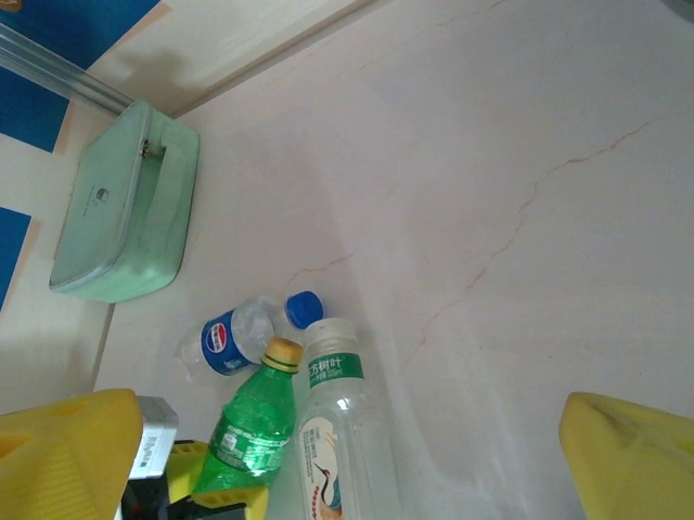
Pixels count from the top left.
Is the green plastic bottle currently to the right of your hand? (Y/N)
N

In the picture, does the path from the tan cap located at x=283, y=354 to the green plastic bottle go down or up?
Down

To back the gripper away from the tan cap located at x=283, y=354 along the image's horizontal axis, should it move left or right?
Right

